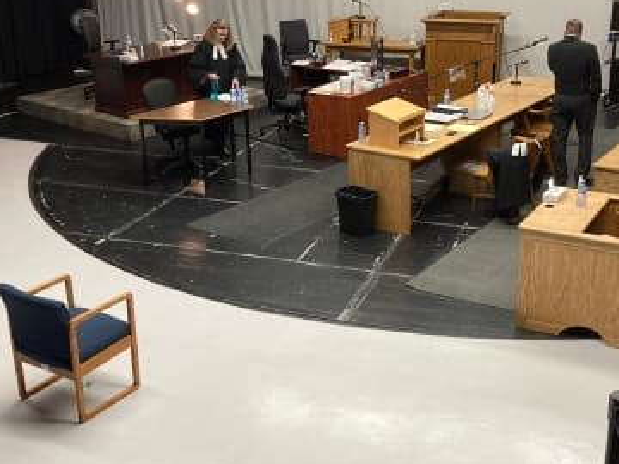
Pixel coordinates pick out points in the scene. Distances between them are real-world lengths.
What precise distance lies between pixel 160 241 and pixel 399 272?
2133mm

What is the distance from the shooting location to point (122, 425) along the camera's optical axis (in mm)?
4769

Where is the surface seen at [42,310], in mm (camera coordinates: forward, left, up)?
(4608, 1388, -406)

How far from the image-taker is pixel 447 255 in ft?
22.6

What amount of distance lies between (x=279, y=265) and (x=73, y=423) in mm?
2374

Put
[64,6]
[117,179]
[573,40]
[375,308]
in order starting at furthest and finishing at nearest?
[64,6]
[117,179]
[573,40]
[375,308]

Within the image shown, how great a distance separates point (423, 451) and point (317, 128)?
590 centimetres

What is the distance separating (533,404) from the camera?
4773 millimetres

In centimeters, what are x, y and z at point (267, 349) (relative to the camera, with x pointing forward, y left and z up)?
(549, 26, -74)

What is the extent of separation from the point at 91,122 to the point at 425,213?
538cm

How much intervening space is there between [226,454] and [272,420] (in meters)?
0.37

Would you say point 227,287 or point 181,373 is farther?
point 227,287

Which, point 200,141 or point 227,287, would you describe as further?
point 200,141

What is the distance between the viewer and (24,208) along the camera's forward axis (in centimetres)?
840

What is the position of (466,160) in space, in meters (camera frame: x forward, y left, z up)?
(8.29, -1.53, 0.69)

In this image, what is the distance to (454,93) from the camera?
1197 cm

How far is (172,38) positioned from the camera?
483 inches

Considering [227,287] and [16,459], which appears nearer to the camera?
[16,459]

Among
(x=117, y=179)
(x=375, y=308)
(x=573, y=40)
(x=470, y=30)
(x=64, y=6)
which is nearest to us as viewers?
(x=375, y=308)

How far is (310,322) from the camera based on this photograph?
5829 millimetres

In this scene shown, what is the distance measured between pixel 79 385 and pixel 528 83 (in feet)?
22.0

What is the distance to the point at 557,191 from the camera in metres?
5.97

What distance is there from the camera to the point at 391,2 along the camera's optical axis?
13364mm
